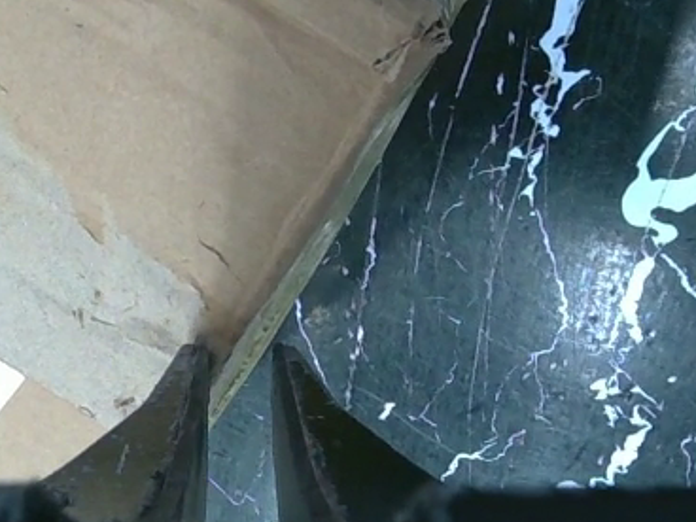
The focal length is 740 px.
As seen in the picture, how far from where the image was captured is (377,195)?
0.229 metres

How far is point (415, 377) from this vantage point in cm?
24.8

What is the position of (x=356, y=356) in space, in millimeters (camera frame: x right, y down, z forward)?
(2, 32, 252)

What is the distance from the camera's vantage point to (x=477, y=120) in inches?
8.33

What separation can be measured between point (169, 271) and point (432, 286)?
11.4cm

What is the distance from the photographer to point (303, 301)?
251 millimetres

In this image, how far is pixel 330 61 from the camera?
4.60 inches

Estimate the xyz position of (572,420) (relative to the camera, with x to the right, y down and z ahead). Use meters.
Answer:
(0.068, 0.049, 0.237)

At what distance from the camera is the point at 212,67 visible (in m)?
0.120

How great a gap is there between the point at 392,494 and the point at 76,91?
90mm

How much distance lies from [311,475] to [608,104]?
0.494 ft

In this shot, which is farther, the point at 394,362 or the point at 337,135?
the point at 394,362

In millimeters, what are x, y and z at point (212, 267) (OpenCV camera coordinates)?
(-25, 1, 136)

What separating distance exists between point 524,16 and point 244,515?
0.212m

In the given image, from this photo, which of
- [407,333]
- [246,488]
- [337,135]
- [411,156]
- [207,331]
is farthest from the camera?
[246,488]

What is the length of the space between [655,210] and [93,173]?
147 millimetres

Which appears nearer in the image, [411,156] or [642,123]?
[642,123]

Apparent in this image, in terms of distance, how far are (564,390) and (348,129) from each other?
0.144 m

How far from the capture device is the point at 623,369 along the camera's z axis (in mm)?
225

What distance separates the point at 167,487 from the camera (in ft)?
0.257

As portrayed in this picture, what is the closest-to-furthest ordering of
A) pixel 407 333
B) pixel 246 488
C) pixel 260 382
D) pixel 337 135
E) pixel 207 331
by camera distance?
1. pixel 337 135
2. pixel 207 331
3. pixel 407 333
4. pixel 260 382
5. pixel 246 488

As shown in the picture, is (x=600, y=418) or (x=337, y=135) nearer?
(x=337, y=135)

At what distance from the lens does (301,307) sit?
0.252 metres
